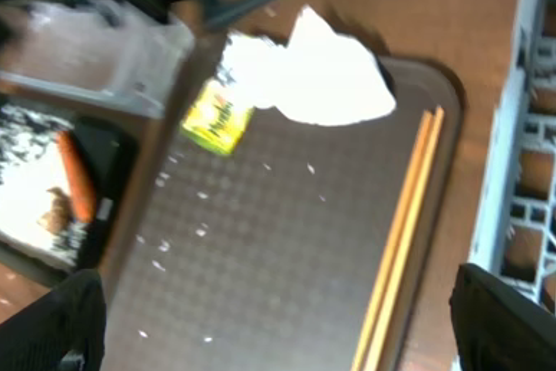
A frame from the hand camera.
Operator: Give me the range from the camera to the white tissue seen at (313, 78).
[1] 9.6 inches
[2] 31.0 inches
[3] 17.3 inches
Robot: [3]
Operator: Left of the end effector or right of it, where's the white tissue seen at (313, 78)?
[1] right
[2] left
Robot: [1]
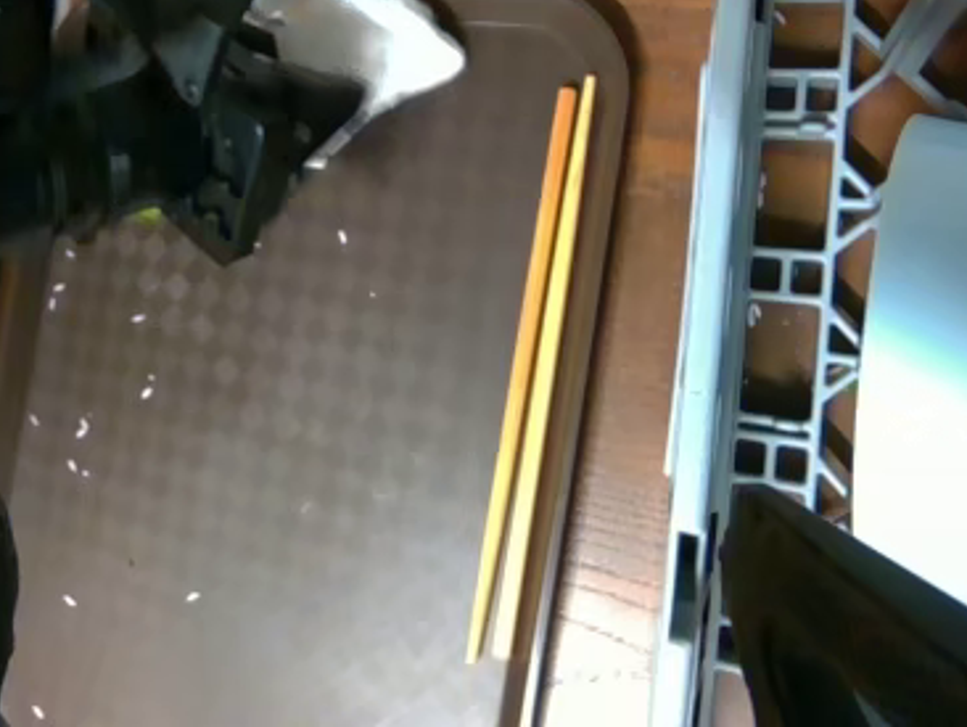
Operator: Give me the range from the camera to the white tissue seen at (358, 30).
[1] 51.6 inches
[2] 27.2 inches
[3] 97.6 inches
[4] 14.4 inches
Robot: [4]
